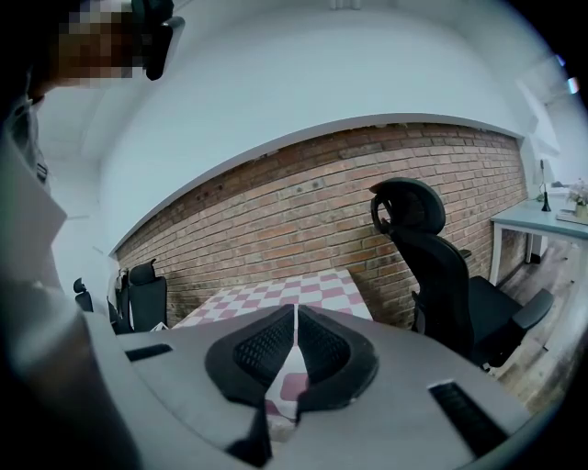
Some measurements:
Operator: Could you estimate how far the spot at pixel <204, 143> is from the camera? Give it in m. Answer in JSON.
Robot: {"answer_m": 0.586}
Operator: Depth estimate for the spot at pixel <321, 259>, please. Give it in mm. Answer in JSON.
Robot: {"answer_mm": 718}
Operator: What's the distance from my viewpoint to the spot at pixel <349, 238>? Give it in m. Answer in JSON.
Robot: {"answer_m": 0.681}
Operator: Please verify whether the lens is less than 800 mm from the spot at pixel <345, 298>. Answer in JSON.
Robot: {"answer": true}
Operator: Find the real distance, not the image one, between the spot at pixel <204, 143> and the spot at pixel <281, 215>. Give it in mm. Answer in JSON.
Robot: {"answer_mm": 584}
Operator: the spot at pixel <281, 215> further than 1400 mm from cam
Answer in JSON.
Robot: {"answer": false}
